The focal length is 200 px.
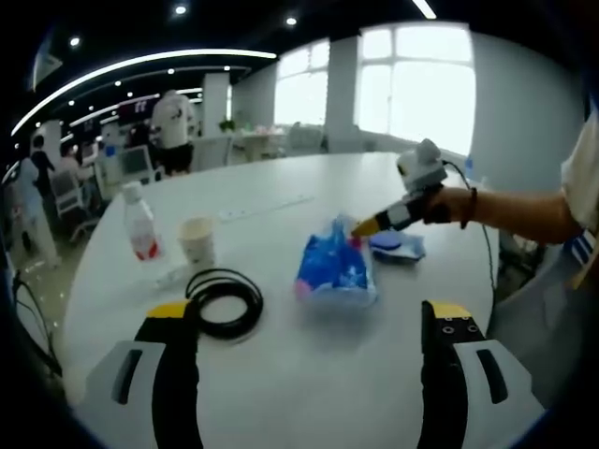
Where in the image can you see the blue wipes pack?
[333,267]

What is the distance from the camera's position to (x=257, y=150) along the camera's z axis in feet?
10.52

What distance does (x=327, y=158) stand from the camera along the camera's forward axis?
1249 mm

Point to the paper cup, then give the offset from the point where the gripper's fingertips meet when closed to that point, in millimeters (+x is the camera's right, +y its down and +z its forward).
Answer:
(198, 243), offset (-161, -14, 142)

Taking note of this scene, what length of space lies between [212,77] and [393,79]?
4.81 meters

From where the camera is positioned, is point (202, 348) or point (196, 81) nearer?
point (202, 348)

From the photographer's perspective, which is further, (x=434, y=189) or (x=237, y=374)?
(x=434, y=189)

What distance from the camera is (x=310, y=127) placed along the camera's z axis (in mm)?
2523

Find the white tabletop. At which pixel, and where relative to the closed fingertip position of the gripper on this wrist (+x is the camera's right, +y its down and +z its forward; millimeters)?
(281, 373), offset (-27, 121, 46)

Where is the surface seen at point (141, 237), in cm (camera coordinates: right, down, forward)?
(-23.4, 2.5, 20.7)

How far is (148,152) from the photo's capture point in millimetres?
1498

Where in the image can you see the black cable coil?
(223, 301)

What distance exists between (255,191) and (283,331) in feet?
1.69

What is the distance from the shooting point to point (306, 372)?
0.17m

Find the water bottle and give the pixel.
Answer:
(141, 223)

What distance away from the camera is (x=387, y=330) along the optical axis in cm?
22.3

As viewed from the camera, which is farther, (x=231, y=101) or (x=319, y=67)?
(x=231, y=101)

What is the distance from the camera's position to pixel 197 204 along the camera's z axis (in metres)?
0.54

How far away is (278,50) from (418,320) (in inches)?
205.79

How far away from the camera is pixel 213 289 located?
260mm

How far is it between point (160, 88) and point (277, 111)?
397.0 centimetres

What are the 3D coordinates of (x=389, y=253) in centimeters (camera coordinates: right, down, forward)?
(15.8, 6.6, 35.4)
